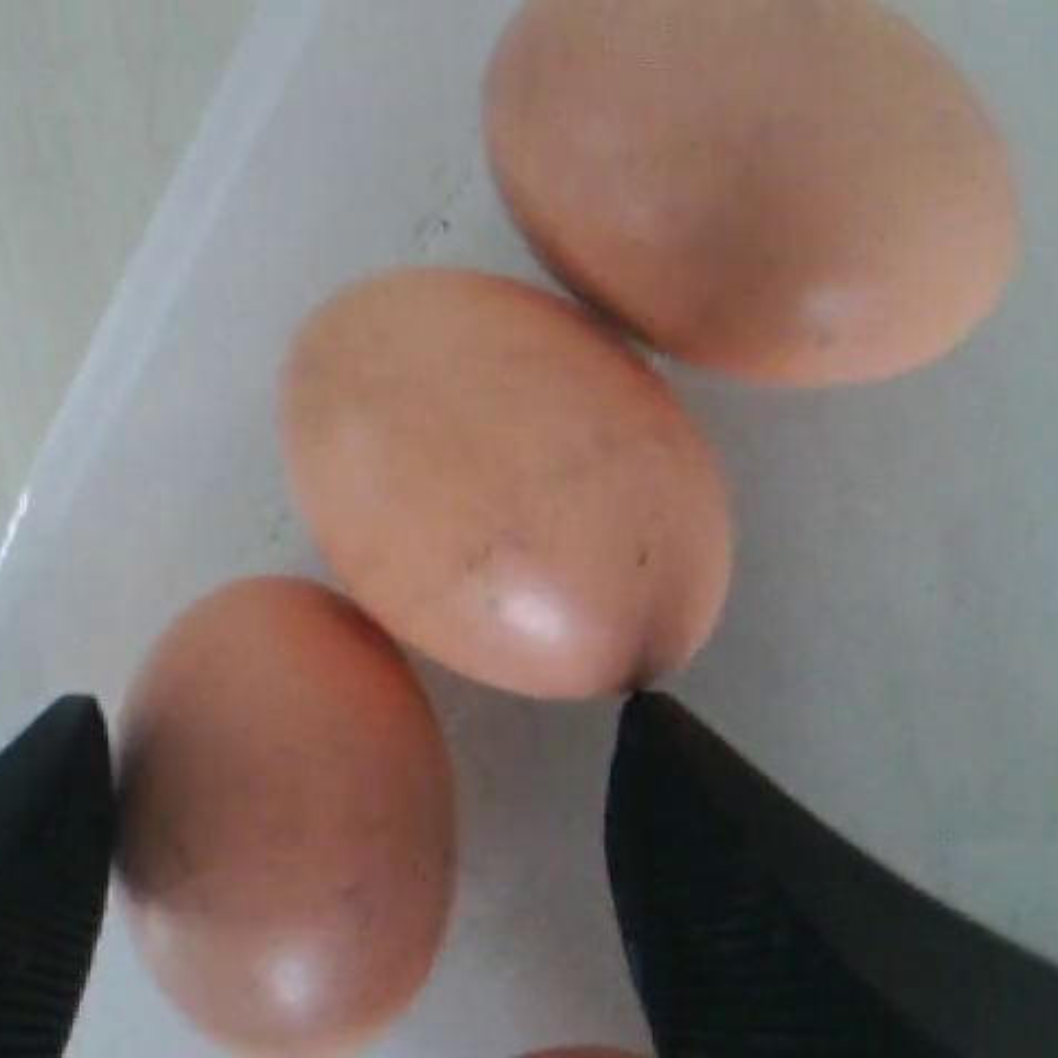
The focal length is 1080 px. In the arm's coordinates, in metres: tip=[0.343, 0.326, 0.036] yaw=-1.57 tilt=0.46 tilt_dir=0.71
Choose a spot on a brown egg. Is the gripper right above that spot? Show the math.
Brown egg: pixel (772, 181)
Going straight down, the gripper lands at: (364, 770)
Gap right in the image ≈ 0.040 m
Gap up in the image ≈ 0.061 m
Image right, in the arm's axes = (cos(yaw), sin(yaw)) = (cos(-1.57), sin(-1.57)) = (0.001, -1.000)
Image up, in the arm's axes = (-sin(yaw), cos(yaw)) = (1.000, 0.001)
Move = gap right × image right + gap up × image up = 0.040 × (0.001, -1.000) + 0.061 × (1.000, 0.001) = (0.061, -0.040) m
Target = tip + move = (0.343, 0.326) + (0.061, -0.040) = (0.404, 0.286) m
Distance to move = √(0.061² + (-0.040)²) = 0.073 m
Lined up (within 0.02 m)? 0.073 ≥ 0.02, so no
